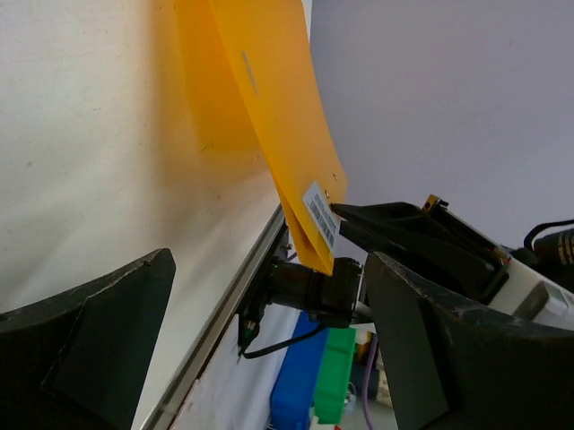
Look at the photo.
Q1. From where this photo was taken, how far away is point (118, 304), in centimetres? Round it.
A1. 10 cm.

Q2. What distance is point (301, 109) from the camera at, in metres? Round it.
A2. 0.28 m.

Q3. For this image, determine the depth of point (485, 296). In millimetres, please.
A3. 229 mm.

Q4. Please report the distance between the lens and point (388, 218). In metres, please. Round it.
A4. 0.29 m.

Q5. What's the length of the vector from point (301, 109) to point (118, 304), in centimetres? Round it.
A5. 22 cm.

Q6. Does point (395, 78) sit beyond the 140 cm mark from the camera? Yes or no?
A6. No.

